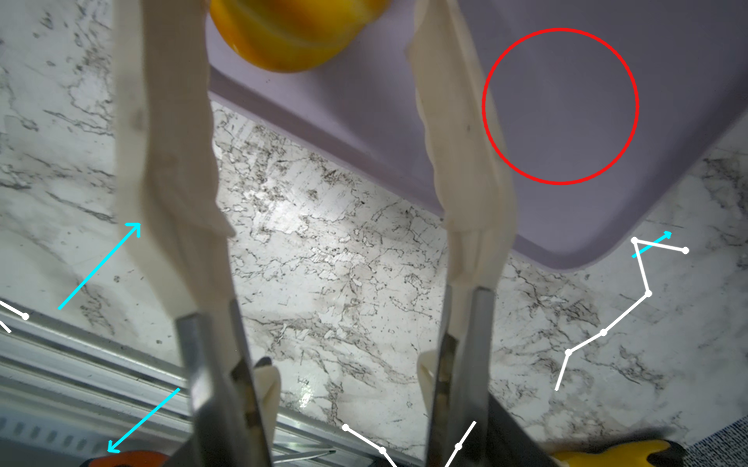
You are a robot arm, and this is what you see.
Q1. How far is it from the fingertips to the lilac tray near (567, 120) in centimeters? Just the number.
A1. 15.4

